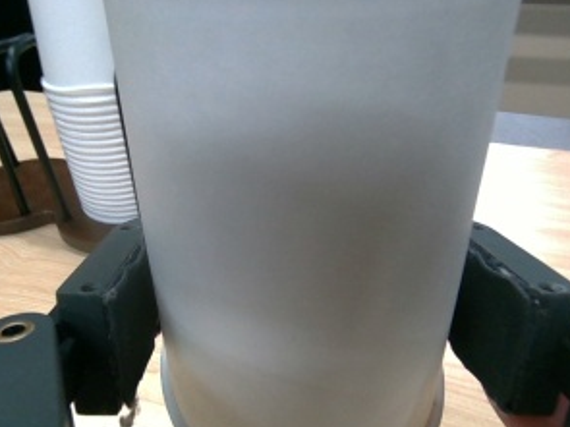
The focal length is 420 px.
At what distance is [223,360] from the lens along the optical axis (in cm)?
6.8

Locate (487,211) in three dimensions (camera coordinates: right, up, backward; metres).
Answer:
(0.157, 0.001, -0.334)

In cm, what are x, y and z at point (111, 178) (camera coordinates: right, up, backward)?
(-11.6, 2.3, -27.5)

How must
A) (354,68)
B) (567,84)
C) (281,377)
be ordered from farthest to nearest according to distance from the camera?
1. (567,84)
2. (281,377)
3. (354,68)

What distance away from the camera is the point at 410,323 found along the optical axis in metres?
0.066

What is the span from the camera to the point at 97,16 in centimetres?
22.8

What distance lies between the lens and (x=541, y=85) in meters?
1.345

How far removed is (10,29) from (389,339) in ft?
4.968

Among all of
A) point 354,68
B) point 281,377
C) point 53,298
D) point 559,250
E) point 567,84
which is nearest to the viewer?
point 354,68

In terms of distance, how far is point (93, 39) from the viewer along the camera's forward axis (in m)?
0.232

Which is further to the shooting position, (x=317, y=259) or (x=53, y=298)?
(x=53, y=298)

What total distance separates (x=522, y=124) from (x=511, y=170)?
1.995 m

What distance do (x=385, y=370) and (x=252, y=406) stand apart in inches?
0.90

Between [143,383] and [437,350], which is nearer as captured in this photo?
[437,350]

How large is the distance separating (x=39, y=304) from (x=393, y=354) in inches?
9.74

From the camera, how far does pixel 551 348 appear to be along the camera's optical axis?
0.228 ft

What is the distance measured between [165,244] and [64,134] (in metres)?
0.241

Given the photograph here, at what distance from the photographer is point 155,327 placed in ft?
0.277

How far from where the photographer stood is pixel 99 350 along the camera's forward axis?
2.63 inches

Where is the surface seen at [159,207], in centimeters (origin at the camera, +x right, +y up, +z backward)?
(-1.9, 0.1, -6.2)

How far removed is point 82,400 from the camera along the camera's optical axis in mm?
70

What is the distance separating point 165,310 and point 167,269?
0.011m

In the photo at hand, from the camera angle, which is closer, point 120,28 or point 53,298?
point 120,28
